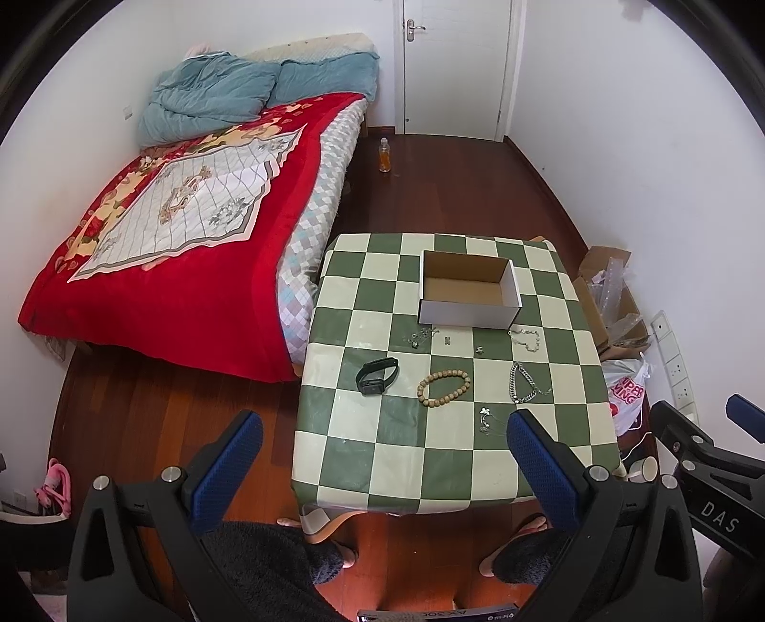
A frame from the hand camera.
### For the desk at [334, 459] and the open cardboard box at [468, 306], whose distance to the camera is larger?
The open cardboard box

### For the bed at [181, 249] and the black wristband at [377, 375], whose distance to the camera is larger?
The bed

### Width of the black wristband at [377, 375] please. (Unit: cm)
7.1 cm

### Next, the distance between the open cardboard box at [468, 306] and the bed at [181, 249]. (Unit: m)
0.691 m

